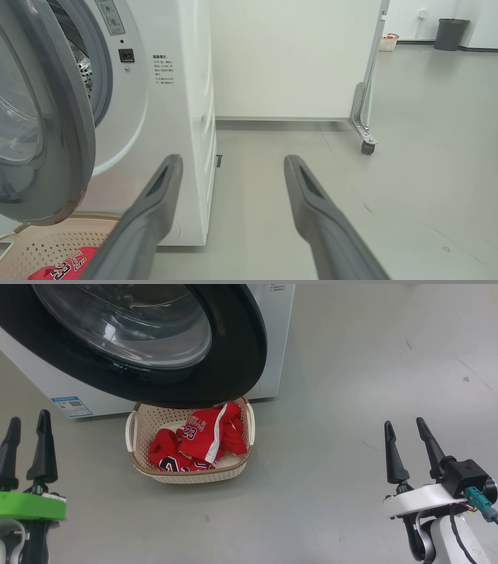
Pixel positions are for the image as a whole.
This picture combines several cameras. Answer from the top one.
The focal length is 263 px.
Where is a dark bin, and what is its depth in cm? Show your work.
Pixel: (450, 34)
Opposite edges: (437, 31), (462, 36)
Apparent span = √((462 - 437)² + (36 - 31)²) = 25 px
True span ≈ 23.2 cm
Distance = focal length · true span / apparent span = 263 · 23.2 / 25 = 244.1 cm
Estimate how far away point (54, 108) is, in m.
0.251
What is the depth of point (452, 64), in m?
2.043
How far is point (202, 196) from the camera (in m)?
0.546
